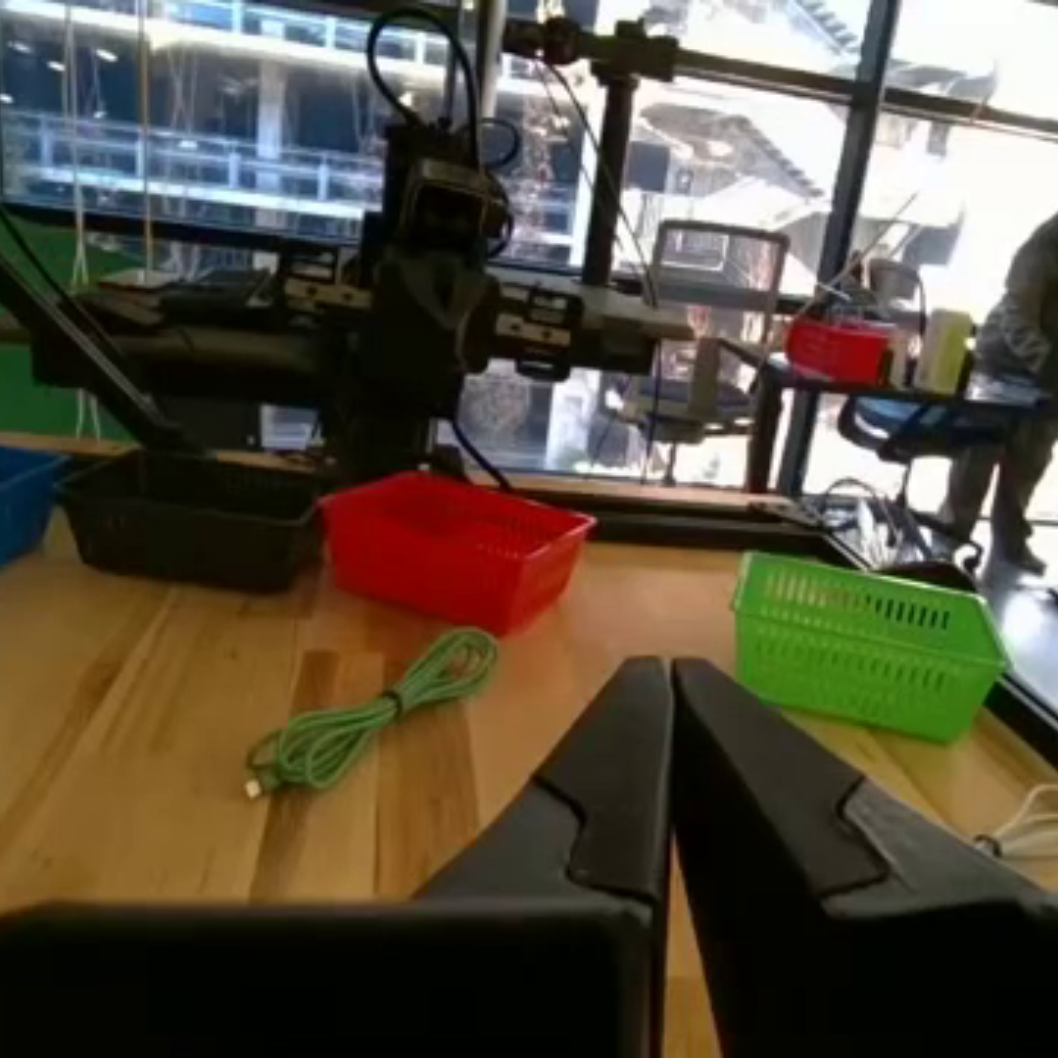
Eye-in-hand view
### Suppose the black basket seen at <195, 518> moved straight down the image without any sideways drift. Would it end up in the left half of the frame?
yes

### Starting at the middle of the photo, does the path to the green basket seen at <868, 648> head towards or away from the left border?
away from

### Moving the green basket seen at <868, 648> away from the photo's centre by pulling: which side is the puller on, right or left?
right

